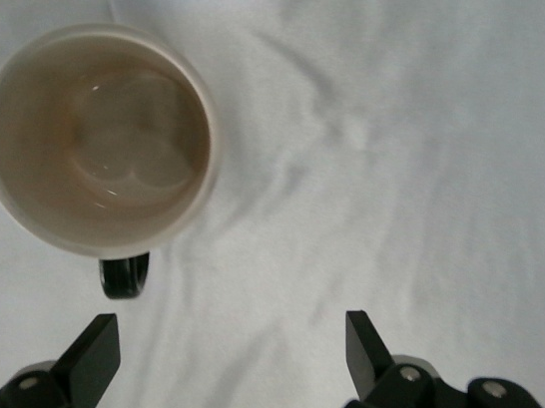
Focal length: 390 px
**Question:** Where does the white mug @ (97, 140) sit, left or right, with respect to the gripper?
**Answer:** left

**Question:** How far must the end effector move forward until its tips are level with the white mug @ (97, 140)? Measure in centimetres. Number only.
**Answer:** 8.1

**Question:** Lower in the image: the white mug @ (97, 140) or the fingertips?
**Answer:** the fingertips

